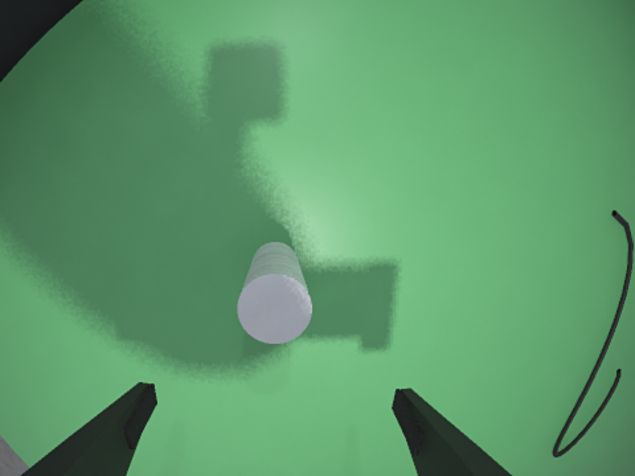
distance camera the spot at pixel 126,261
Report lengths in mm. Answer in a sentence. The distance from the camera to the spot at pixel 126,261 is 182 mm.
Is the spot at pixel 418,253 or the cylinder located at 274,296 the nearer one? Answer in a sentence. Comparing the spot at pixel 418,253 with the cylinder located at 274,296, the nearer to the camera is the cylinder located at 274,296.
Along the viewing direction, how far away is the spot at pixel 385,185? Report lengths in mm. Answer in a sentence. As far as I can tell, the spot at pixel 385,185 is 196 mm from the camera.
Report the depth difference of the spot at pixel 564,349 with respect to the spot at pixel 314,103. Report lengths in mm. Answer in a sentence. Measured from the camera, the spot at pixel 564,349 sits behind the spot at pixel 314,103 by 51 mm.
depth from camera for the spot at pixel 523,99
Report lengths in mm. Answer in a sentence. Measured from the camera, the spot at pixel 523,99 is 200 mm away.
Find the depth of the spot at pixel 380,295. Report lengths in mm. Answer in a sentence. The picture puts the spot at pixel 380,295 at a depth of 204 mm.
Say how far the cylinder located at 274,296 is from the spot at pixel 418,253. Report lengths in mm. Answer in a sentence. Going straight from the cylinder located at 274,296 to the spot at pixel 418,253 covers 118 mm.
